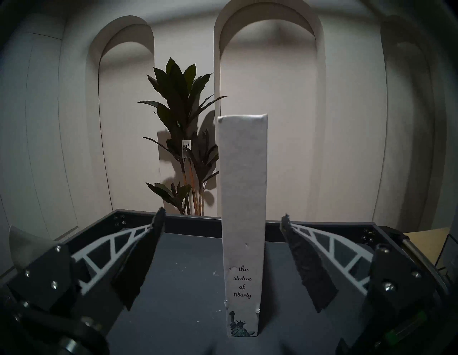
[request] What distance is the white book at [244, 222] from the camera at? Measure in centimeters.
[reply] Looks like 15.5 cm.
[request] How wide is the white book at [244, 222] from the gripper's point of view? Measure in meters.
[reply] Probably around 0.039 m.
